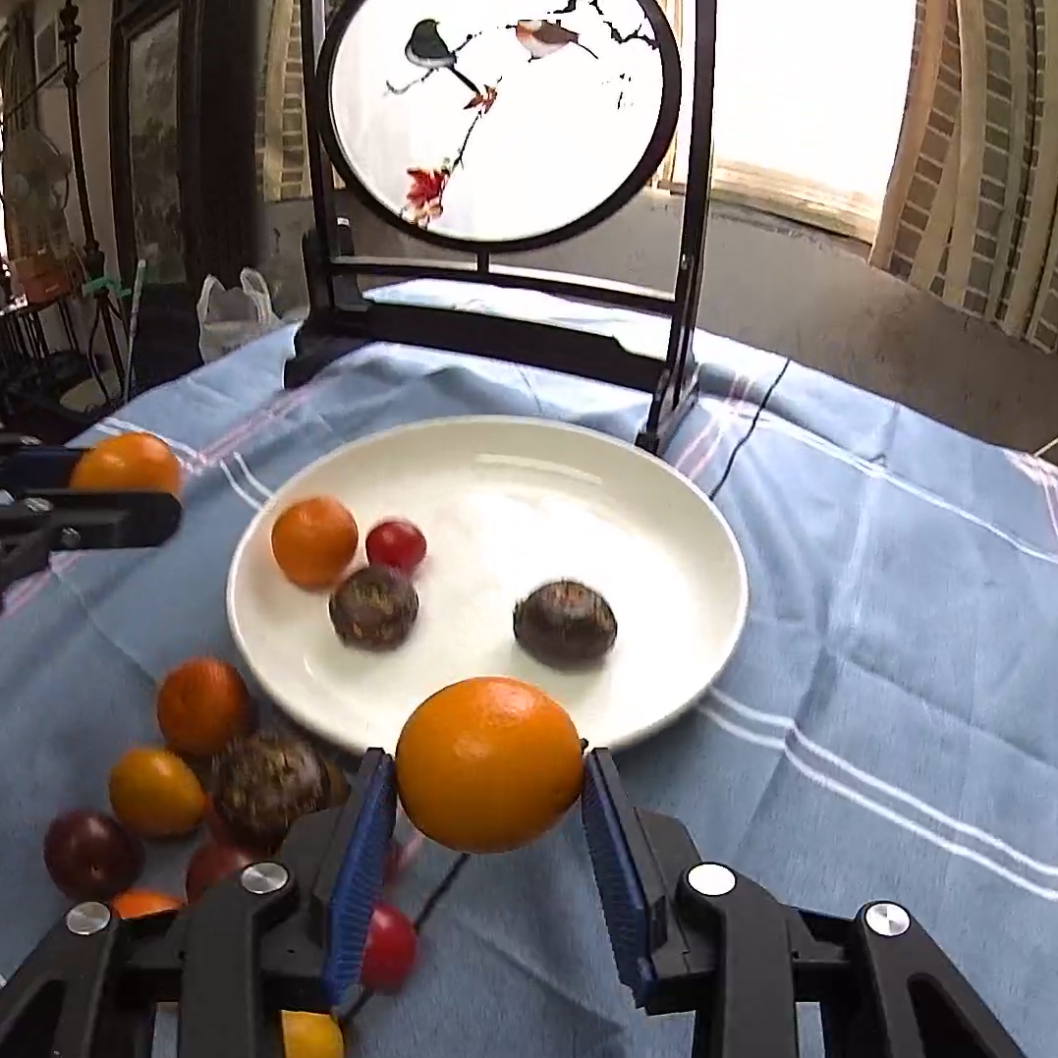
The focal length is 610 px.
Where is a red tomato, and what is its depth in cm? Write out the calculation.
Location: (396, 543)
Edges: (367, 535), (425, 553)
Size in the image = √((425 − 367)² + (553 − 535)²) = 61 px
Actual size ≈ 3.1 cm
Distance = focal length × actual size ÷ size in the image = 610 × 3.1 ÷ 61 = 31.0 cm
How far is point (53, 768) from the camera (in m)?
0.228
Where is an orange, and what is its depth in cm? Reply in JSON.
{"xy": [488, 756], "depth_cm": 10.9}
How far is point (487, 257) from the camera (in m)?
0.431
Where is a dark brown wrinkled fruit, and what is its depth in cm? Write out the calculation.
Location: (565, 623)
Edges: (537, 589), (593, 662)
Size in the image = √((593 − 537)² + (662 − 589)²) = 92 px
Actual size ≈ 4.1 cm
Distance = focal length × actual size ÷ size in the image = 610 × 4.1 ÷ 92 = 27.2 cm
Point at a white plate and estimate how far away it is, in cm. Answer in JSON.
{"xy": [516, 504], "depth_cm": 36.1}
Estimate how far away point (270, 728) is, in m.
0.253
